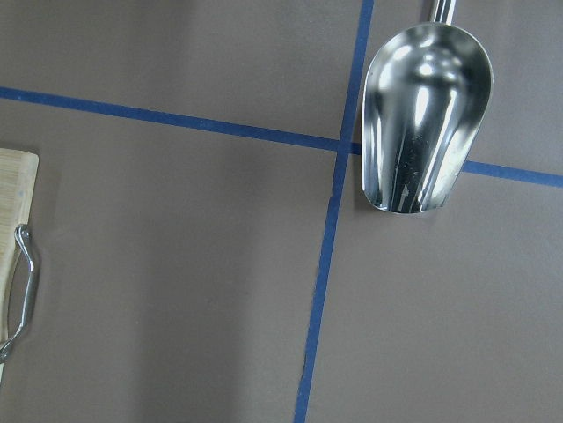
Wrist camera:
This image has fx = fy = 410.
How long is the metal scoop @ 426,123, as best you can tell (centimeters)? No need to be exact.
15 cm

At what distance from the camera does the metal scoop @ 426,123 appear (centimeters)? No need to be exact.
31 cm

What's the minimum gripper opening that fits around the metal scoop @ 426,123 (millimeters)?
93 mm

